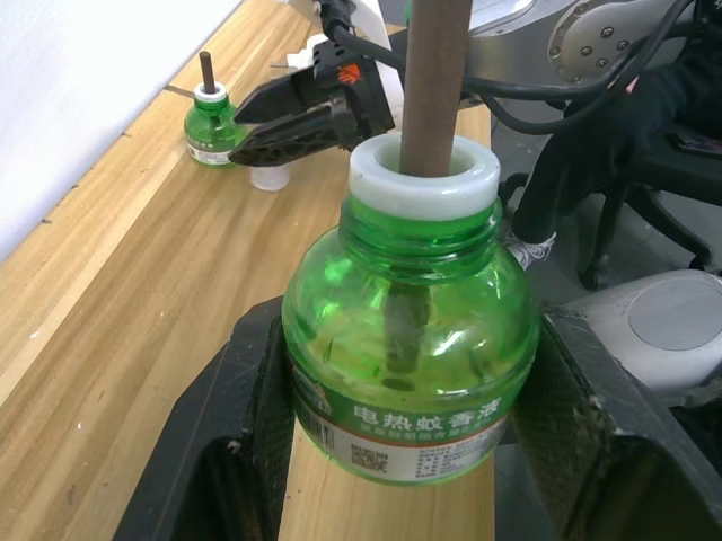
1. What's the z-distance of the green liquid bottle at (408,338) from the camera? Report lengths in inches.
2.5 inches
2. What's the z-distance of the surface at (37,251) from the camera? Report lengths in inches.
10.3 inches
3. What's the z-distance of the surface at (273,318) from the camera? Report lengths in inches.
3.1 inches
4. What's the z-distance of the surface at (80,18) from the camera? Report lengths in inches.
11.0 inches
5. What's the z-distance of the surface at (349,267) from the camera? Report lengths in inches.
2.7 inches
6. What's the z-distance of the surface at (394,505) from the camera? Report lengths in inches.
7.8 inches
